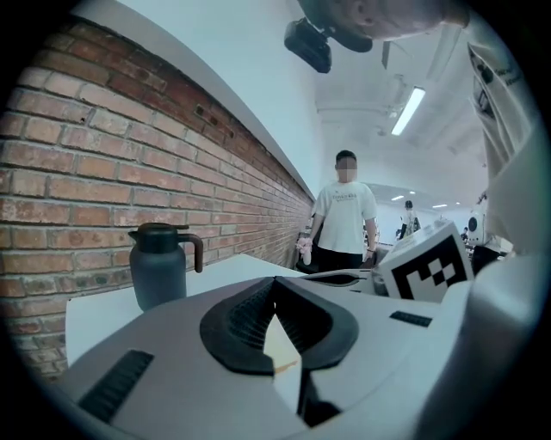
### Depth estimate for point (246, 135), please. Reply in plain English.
Point (246, 135) sits 60.7 centimetres from the camera.

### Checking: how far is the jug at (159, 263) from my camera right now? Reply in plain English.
Looking through the camera, the jug at (159, 263) is about 20.0 centimetres away.

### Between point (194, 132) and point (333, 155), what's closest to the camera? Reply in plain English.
Weighing point (194, 132) against point (333, 155) for camera distance, the nearer is point (194, 132).

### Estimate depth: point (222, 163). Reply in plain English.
In this image, the depth of point (222, 163) is roughly 51.7 centimetres.

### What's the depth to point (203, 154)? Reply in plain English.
As far as I can tell, point (203, 154) is 42.2 centimetres from the camera.

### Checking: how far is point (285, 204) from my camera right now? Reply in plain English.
Seen from the camera, point (285, 204) lies at a depth of 132.5 centimetres.

